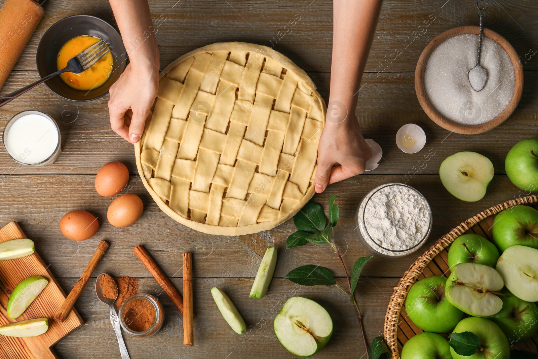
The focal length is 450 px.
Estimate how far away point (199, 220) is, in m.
0.623
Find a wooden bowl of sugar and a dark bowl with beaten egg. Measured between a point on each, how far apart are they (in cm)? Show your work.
Wooden bowl of sugar: at (456, 84), depth: about 65.7 cm
Dark bowl with beaten egg: at (69, 33), depth: about 64.8 cm
Gap across the image: about 56.3 cm
Depth gap = 65.7 - 64.8 = 0.9 cm
Straight-line distance = sqrt(gap across the image^2 + depth gap^2) = sqrt(56.3^2 + 0.9^2) = 56.3 cm
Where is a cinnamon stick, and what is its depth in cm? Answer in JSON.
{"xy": [187, 301], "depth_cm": 63.8}
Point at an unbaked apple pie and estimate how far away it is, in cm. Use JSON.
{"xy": [232, 139], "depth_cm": 62.8}
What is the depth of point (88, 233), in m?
0.644
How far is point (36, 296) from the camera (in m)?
0.643
